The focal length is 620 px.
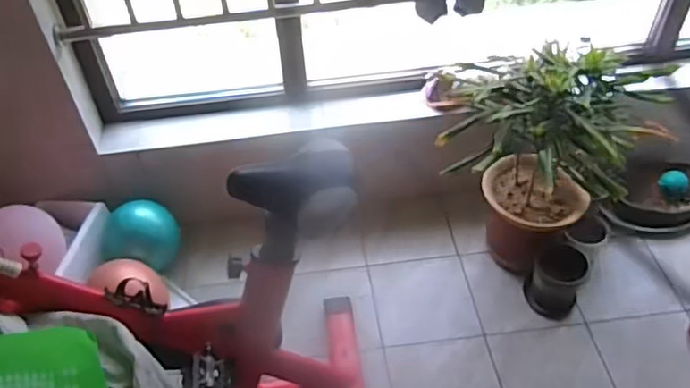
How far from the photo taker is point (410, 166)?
205.4 centimetres

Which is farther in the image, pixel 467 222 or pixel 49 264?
pixel 467 222

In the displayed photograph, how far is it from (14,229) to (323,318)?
912 mm

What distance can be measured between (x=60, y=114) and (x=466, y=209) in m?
1.29

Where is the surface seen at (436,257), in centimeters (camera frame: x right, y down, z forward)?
(29.7, 20.7, 202.2)

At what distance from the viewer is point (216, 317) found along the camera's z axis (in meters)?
1.34

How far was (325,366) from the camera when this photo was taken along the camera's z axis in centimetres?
168.1

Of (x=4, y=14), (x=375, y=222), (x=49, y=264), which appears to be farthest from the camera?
(x=375, y=222)

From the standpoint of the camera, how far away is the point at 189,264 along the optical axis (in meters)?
1.98

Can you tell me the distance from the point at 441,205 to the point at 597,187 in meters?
0.52

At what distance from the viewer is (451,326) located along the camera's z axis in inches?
71.96

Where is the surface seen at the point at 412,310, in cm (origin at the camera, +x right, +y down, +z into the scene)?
(20.2, 35.1, 187.1)

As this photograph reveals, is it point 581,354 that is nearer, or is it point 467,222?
point 581,354

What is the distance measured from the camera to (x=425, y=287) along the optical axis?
1944mm

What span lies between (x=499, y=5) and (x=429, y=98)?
1.159ft

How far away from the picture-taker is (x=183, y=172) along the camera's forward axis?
1.98 m

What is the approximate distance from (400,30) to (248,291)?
0.92 metres

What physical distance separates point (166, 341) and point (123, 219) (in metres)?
0.65

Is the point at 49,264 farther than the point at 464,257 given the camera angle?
No

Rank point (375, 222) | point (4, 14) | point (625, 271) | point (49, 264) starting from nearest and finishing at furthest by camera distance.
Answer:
point (4, 14) → point (49, 264) → point (625, 271) → point (375, 222)

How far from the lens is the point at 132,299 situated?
1275 millimetres

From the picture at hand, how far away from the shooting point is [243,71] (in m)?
2.25

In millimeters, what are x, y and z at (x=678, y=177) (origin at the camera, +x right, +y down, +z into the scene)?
(1080, -54, 2050)
